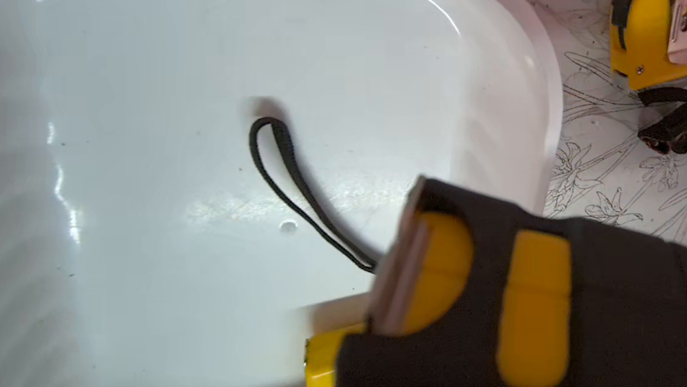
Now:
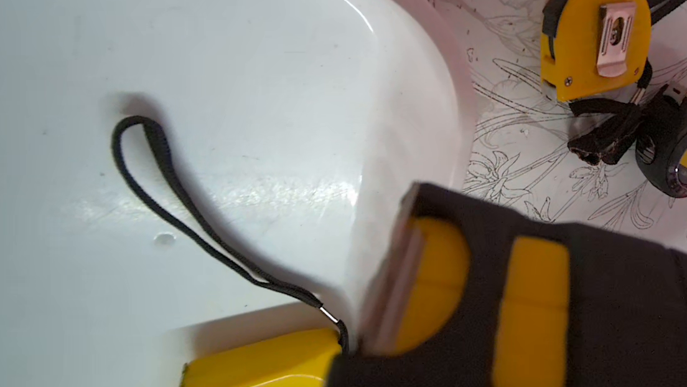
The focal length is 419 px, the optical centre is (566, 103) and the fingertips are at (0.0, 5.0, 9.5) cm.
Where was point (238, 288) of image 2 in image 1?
[348, 272]
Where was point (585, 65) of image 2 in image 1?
[656, 53]
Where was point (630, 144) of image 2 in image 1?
out of view
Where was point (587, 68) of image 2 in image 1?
[658, 55]
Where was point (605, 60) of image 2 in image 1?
[675, 46]
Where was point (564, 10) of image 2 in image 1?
[634, 0]
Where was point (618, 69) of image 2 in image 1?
out of view
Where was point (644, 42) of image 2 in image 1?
out of view
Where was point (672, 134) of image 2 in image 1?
out of view
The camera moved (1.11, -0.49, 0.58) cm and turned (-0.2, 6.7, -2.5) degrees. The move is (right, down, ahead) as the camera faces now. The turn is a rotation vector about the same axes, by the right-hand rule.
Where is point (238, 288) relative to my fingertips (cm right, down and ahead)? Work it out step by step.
In image 1: (348, 272)
Lens distortion: small
Corrected for the turn = (348, 272) rotated by (0.2, -6.7, 2.5) degrees = (274, 271)
Shift in x = 274 - 238 = 36 px
Pixels from centre = 274 - 566 = -292 px
Depth = (focal length · move right - pixels from centre · move ahead) / shift = (419 · 1.11 - (-292) · 0.58) / 36 = (465.09 - (-169.36)) / 36 = 634.45 / 36 = 17.6 cm
Right of the camera ≈ -13.8 cm
Down from the camera ≈ 7.3 cm
Offset = (right, down, depth) - fingertips = (-13.8, 7.3, 17.6) - (0.0, 5.0, 9.5) = (-13.8, 2.3, 8.1) cm
Between the fingers? no
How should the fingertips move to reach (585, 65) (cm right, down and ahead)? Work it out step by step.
In image 1: (656, 53)
Lens distortion: small
Corrected for the turn = (656, 53) rotated by (0.2, -6.7, 2.5) degrees = (608, 55)
Shift in x = 608 - 585 = 23 px
Pixels from centre = 608 - 566 = 42 px
Depth = (focal length · move right - pixels from centre · move ahead) / shift = (419 · 1.11 - 42 · 0.58) / 23 = (465.09 - 24.36) / 23 = 440.73 / 23 = 19.2 cm
Right of the camera ≈ 0.8 cm
Down from the camera ≈ -1.6 cm
Offset = (right, down, depth) - fingertips = (0.8, -1.6, 19.2) - (0.0, 5.0, 9.5) = (0.8, -6.6, 9.7) cm
Between the fingers? no
